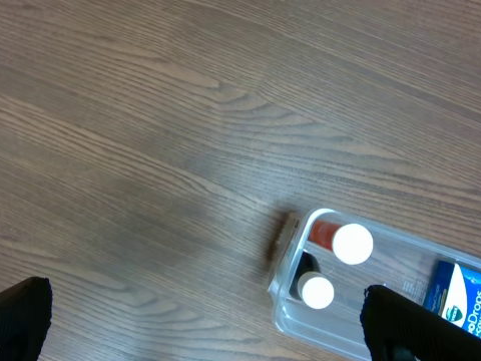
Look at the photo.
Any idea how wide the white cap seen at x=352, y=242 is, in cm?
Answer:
3.5 centimetres
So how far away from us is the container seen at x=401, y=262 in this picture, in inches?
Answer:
16.5 inches
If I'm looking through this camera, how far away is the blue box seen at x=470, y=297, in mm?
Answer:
374 millimetres
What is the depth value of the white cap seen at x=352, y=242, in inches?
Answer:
10.9 inches
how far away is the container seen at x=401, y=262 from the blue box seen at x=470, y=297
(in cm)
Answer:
7.6 centimetres
